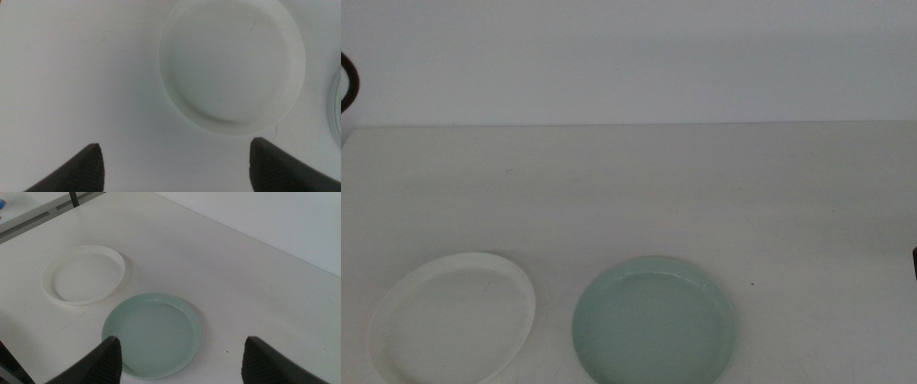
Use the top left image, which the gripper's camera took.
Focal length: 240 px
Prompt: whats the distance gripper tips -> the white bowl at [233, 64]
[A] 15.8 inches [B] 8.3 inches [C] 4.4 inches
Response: B

